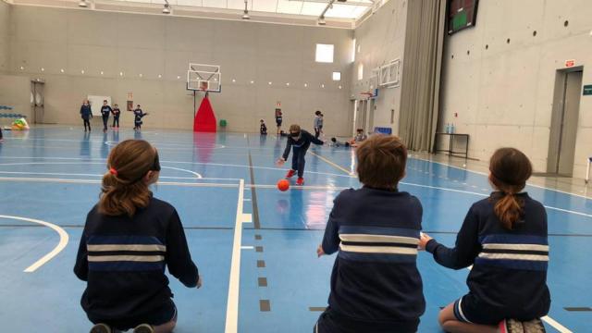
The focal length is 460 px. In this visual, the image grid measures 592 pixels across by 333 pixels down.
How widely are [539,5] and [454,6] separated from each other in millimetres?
6143

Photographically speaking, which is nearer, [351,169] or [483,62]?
[351,169]

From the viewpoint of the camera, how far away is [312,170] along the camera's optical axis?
37.5 ft

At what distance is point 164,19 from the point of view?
32.0m

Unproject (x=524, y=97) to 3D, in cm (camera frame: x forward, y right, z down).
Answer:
(1400, 696, -209)

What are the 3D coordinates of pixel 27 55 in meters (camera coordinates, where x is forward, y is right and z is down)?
(31.19, -18.20, -7.55)

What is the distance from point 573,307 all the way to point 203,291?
2.77 metres

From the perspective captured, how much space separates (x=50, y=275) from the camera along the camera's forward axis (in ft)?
12.1

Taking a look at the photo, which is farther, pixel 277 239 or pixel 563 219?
pixel 563 219

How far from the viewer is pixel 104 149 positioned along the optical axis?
14.4 meters

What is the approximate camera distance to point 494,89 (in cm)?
1580

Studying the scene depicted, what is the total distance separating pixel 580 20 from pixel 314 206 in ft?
30.6

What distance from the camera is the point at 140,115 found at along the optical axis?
1076 inches

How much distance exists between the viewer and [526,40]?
1393cm

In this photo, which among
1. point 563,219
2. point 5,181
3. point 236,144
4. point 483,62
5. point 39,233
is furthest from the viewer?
point 236,144

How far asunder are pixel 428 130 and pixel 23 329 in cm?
1911

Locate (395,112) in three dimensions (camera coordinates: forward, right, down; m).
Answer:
(23.95, 5.17, -2.81)

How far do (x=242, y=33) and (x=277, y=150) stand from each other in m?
17.9

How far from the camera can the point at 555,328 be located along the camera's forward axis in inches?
120

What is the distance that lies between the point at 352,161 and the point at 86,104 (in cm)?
1825

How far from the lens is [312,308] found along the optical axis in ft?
10.8

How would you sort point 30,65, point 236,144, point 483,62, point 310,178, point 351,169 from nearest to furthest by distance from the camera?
1. point 310,178
2. point 351,169
3. point 483,62
4. point 236,144
5. point 30,65

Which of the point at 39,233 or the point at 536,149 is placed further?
the point at 536,149
